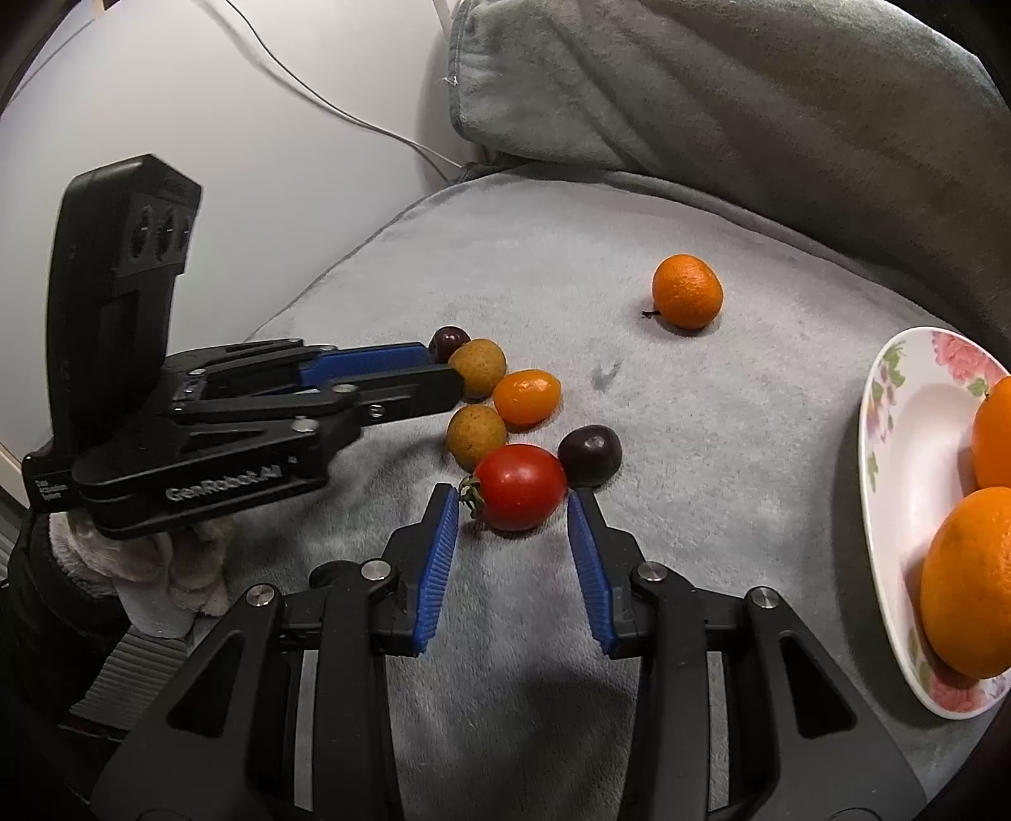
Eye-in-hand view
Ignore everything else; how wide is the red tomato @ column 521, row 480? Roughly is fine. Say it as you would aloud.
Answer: Three centimetres
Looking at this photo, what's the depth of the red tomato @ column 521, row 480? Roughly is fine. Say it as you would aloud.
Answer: Twelve centimetres
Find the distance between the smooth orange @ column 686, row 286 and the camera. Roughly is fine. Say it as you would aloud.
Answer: Sixteen centimetres
